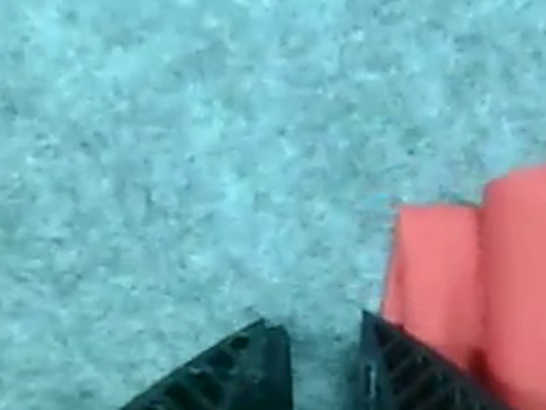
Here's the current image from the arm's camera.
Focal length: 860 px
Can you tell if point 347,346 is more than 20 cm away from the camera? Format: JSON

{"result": false}

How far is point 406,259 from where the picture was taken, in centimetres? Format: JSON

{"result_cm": 16}

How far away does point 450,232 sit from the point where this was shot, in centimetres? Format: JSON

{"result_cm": 16}

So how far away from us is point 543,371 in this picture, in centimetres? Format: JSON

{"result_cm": 15}

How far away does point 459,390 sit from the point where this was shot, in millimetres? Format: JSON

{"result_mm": 112}

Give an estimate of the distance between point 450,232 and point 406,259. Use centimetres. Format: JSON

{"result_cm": 1}

